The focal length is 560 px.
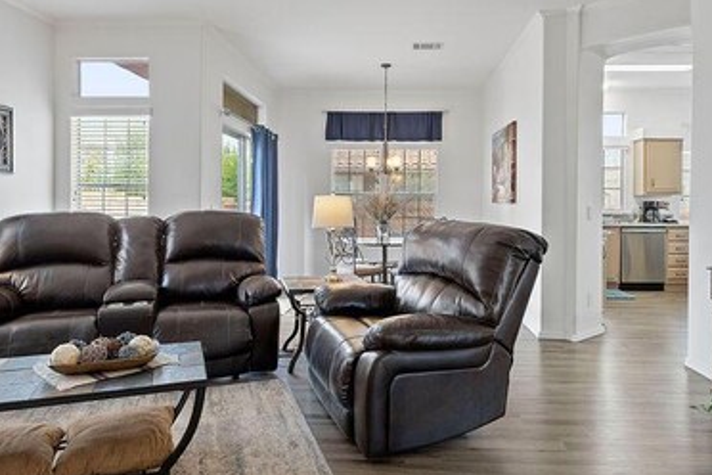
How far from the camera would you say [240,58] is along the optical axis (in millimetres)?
6183

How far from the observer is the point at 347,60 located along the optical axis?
6.44 m

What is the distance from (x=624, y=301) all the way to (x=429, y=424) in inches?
198

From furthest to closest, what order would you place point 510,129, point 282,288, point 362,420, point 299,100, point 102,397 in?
point 299,100, point 510,129, point 282,288, point 362,420, point 102,397

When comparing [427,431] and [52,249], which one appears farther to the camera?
[52,249]

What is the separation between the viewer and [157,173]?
5.30 metres

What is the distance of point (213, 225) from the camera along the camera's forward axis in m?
4.26

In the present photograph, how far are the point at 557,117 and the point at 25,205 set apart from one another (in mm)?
4712

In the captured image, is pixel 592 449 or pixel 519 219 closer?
pixel 592 449

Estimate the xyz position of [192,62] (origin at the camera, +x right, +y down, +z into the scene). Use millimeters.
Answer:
(-1493, -1615, 5193)

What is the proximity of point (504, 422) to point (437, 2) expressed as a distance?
3252 mm

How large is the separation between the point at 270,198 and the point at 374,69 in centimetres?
205

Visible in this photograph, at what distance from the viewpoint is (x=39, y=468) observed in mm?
2164

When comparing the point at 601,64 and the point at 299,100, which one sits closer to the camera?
the point at 601,64

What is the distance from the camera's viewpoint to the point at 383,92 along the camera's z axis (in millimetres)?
7832

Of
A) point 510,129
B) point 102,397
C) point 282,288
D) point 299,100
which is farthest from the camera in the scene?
point 299,100

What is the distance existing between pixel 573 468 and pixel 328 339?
1.34 meters

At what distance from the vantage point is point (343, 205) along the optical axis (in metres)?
4.47

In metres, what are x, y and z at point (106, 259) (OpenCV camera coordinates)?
(-1.76, 0.15, 4.08)

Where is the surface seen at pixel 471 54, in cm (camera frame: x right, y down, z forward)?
(129, -203, 612)

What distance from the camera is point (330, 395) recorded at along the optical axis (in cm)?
290

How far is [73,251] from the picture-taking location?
4.01 metres

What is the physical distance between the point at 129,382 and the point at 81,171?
3.84m
